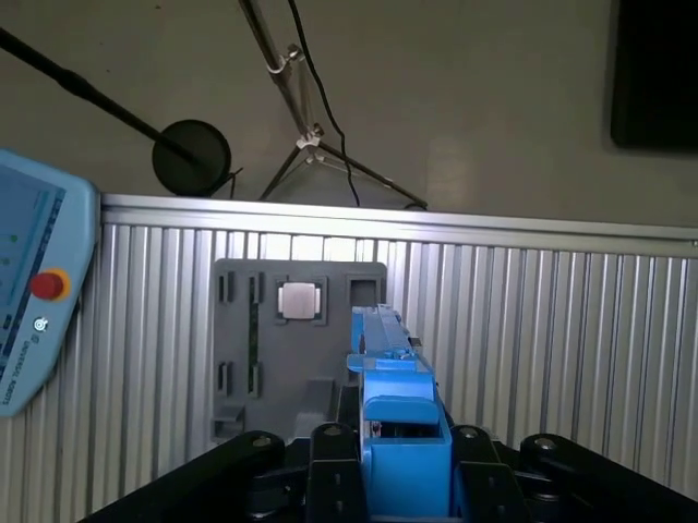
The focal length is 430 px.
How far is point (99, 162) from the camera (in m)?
1.34
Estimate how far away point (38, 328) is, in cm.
48.3
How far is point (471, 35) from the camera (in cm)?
131.6
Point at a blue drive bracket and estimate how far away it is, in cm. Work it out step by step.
Location: (406, 435)
Edge pixels: (361, 417), (442, 406)
Size in the image = sqrt((442 - 361)**2 + (417 - 406)**2) = 82 px
Physical size ~ 2.1 cm
Distance = focal length * physical size / size in the image = 430 * 2.1 / 82 = 11.0 cm
